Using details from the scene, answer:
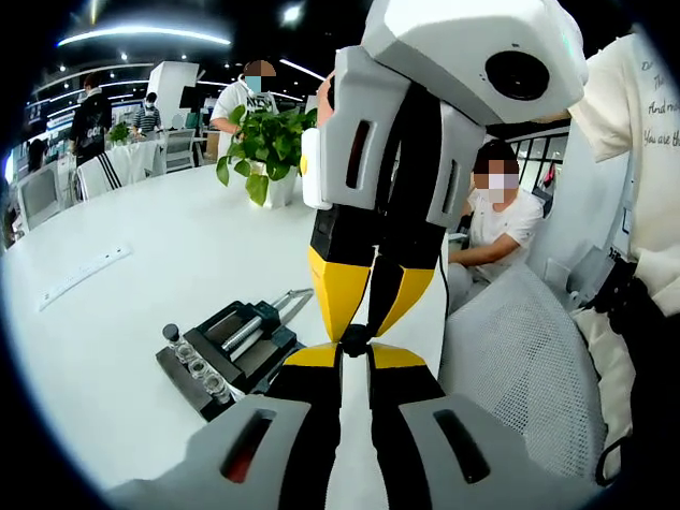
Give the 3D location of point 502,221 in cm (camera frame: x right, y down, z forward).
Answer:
(67.9, -13.4, 76.8)

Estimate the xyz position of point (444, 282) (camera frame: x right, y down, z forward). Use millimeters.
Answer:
(224, 62, 451)

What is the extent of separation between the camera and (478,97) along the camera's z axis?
0.201 feet

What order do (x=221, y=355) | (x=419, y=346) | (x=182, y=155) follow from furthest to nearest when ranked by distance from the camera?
(x=182, y=155) → (x=419, y=346) → (x=221, y=355)

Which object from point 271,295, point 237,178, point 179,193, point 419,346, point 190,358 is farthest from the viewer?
point 237,178

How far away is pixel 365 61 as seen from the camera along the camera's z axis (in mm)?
60

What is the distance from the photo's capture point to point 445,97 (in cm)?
7.3

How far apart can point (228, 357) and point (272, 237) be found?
334mm

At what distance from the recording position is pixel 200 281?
0.320m

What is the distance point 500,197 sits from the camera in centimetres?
73.1

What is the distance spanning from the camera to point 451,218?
103 mm

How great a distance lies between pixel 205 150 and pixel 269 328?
164.86 inches

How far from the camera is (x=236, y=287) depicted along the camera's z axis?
13.16 inches

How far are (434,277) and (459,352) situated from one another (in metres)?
0.212

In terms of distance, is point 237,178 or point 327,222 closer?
point 327,222

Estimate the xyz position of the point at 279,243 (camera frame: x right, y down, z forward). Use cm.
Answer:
(-12.9, -2.5, 47.5)

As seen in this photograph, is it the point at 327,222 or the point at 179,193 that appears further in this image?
the point at 179,193

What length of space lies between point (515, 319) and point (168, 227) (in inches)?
27.55

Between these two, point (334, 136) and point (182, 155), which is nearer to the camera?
point (334, 136)

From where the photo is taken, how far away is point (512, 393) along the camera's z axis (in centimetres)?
15.8

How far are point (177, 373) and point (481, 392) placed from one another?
0.329 m

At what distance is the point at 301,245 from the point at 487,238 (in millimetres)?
823

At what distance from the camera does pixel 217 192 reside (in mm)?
681
